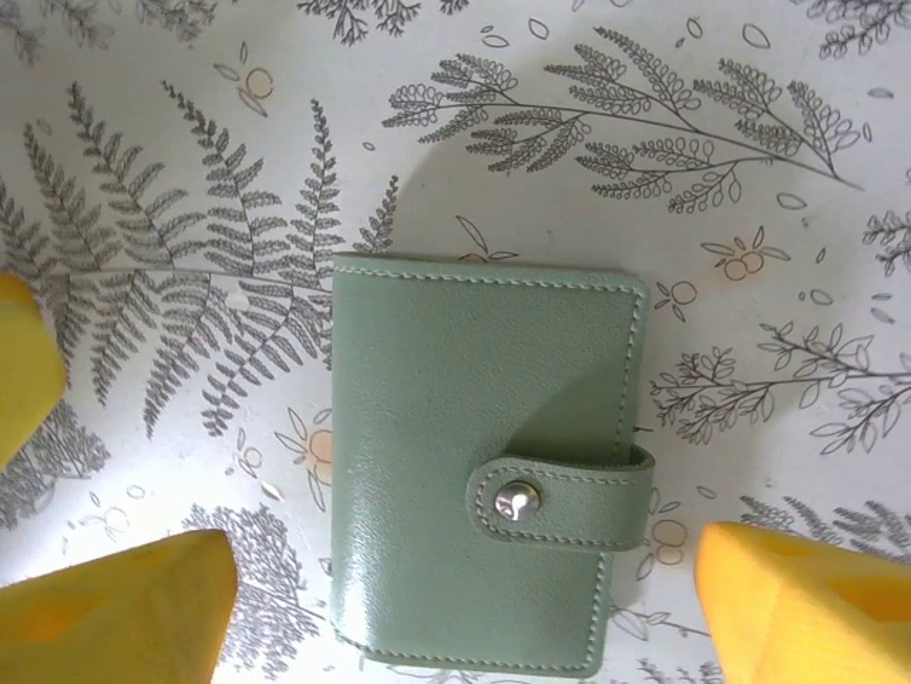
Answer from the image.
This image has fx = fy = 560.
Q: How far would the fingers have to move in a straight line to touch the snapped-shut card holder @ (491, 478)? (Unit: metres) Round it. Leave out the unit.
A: 0.03
